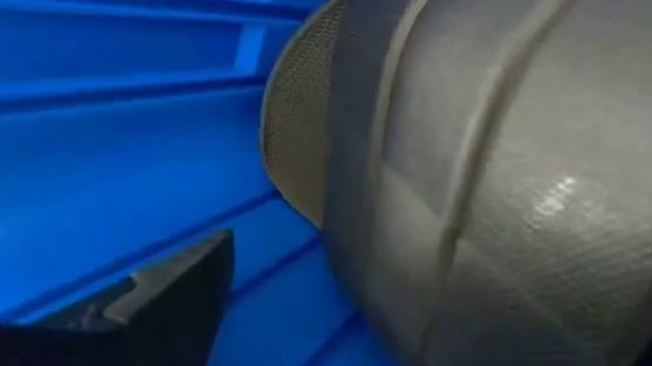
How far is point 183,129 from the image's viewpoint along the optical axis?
0.133 meters

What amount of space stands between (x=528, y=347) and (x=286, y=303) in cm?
7.1

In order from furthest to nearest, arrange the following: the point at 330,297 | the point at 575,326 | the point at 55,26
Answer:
1. the point at 330,297
2. the point at 55,26
3. the point at 575,326

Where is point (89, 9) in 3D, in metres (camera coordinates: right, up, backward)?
(-0.060, 0.044, -0.095)

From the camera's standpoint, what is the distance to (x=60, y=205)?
0.346ft

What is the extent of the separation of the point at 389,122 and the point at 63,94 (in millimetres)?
87

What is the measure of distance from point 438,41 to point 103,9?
0.279ft

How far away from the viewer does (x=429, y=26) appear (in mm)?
77

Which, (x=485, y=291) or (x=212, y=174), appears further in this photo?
(x=212, y=174)

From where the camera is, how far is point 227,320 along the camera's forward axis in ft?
0.350

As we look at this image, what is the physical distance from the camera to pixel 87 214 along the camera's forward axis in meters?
0.107

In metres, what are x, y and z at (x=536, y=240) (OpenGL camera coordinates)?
(0.035, -0.009, -0.063)

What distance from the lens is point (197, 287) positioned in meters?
0.080

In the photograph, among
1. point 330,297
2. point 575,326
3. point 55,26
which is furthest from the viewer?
point 330,297

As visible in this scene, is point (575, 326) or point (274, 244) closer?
point (575, 326)

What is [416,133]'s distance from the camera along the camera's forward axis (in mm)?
78

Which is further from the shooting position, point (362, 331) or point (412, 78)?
point (362, 331)

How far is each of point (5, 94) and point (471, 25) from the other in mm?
108

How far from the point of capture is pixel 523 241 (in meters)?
0.064

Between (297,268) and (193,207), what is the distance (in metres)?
0.041

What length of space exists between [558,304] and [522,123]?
31mm

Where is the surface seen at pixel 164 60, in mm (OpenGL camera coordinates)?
(-51, 39, -119)

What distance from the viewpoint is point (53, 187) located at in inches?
4.17
